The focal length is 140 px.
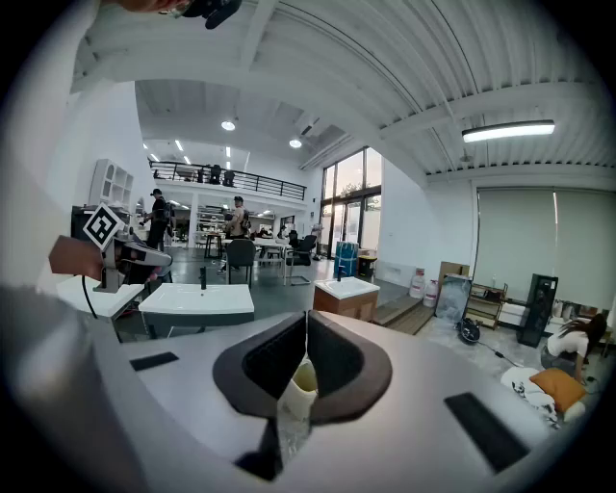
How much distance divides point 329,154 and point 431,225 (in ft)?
15.959

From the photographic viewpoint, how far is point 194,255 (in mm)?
3751

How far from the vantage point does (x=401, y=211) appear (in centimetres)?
322.6

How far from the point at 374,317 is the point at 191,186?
7313 mm

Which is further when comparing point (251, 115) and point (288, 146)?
point (288, 146)

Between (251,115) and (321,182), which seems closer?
(251,115)

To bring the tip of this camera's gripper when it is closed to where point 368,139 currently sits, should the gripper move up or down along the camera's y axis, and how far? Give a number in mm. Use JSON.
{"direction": "up", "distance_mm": 1449}

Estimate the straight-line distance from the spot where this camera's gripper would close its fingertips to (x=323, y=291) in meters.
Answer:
1.277

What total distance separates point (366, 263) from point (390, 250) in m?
0.694

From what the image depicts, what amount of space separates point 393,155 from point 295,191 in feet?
18.936

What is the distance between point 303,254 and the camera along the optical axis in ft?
8.947

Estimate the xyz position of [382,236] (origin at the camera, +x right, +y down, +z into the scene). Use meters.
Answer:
(1.968, -0.198, 3.657)

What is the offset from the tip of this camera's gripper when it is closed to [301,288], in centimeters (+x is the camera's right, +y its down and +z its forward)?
(-11.7, 73.5, 241.0)

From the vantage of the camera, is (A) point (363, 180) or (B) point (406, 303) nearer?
(B) point (406, 303)

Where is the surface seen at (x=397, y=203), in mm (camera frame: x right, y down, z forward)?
(2251, -1026, 3337)

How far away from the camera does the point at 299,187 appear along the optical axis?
7191mm

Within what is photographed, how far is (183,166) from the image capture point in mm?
4808

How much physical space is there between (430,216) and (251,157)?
22.990 ft

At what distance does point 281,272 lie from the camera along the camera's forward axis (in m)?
3.335

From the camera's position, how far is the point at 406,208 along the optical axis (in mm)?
3111

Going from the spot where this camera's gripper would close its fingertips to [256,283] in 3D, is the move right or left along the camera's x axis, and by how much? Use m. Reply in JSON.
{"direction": "left", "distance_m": 0.913}

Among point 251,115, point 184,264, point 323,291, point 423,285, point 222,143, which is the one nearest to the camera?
point 323,291

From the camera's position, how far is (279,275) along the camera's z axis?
3097 millimetres

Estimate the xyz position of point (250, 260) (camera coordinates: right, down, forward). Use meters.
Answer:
(-0.855, 0.246, 2.062)

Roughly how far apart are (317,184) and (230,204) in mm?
4170

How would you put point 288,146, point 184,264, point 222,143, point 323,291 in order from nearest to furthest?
point 323,291 < point 184,264 < point 222,143 < point 288,146

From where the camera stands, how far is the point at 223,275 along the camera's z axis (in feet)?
8.481
